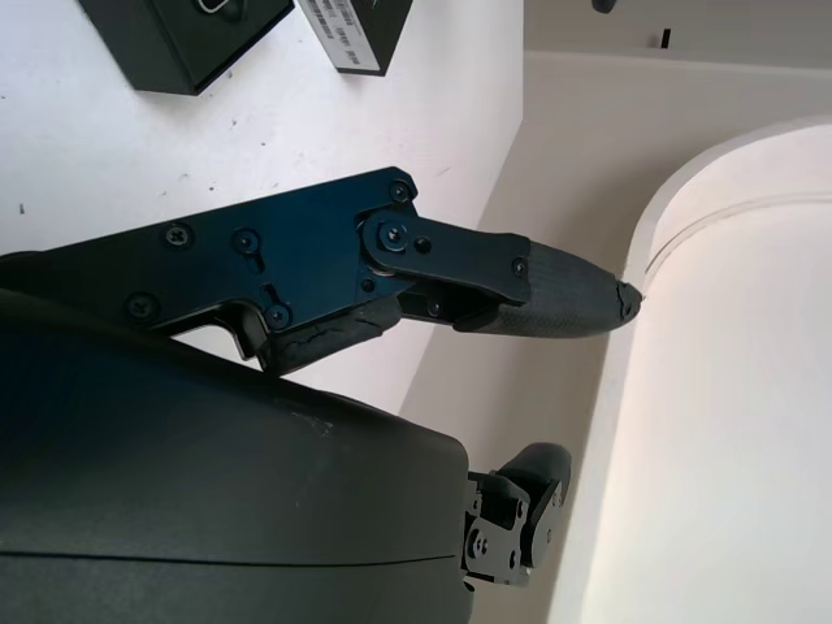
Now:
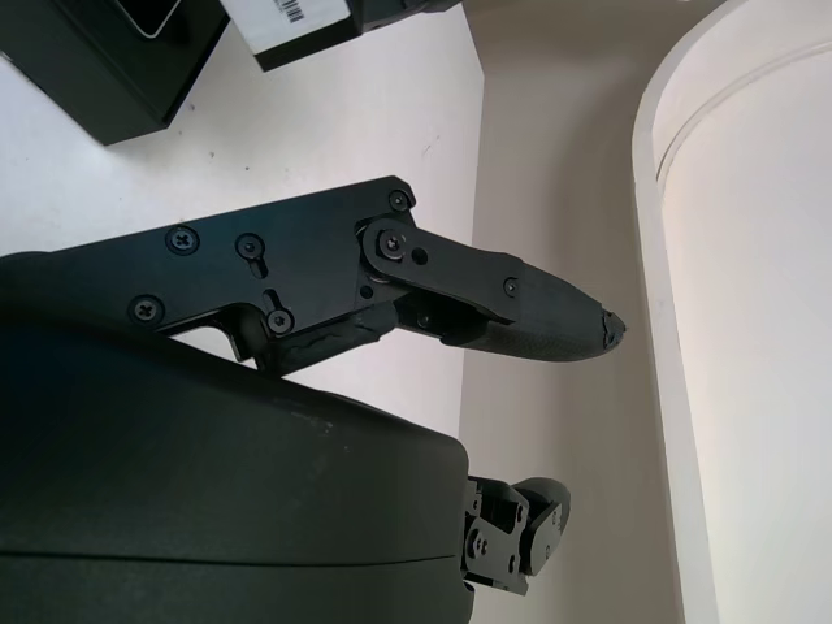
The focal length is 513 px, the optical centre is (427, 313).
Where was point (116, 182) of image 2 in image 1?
[135, 124]
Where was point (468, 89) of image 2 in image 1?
[504, 126]
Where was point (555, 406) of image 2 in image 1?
[487, 446]
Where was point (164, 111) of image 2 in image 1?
[199, 79]
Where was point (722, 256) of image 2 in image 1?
[683, 358]
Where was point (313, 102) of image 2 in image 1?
[348, 99]
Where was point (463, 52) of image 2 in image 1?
[510, 91]
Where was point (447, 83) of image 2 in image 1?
[485, 116]
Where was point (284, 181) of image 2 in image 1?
[295, 164]
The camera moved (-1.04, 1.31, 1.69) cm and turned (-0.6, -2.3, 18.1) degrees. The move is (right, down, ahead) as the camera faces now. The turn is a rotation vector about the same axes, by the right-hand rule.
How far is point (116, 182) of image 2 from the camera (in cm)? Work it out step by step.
Same point in image 1: (135, 124)
Lens distortion: small
Without the rotation = (135, 124) rotated by (0.6, 2.3, -18.1) degrees = (117, 217)
Disparity in y = 217 - 182 = 35 px
Pixels from centre = 217 - 313 = -96 px
Depth = (focal length * move down - pixels from centre * move ahead) / disparity = (513 * 1.31 - (-96) * 1.69) / 35 = (672.03 - (-162.24)) / 35 = 834.27 / 35 = 23.8 cm
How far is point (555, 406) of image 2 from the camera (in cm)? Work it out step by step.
Same point in image 1: (487, 446)
Lens distortion: small
Without the rotation = (487, 446) rotated by (0.6, 2.3, -18.1) degrees = (545, 413)
Disparity in x = 545 - 555 = -10 px
Pixels from centre = 545 - 427 = 118 px
Depth = (focal length * move right - pixels from centre * move ahead) / disparity = (513 * (-1.04) - 118 * 1.69) / (-10) = (-533.52 - 199.42) / (-10) = -732.94 / (-10) = 73.3 cm
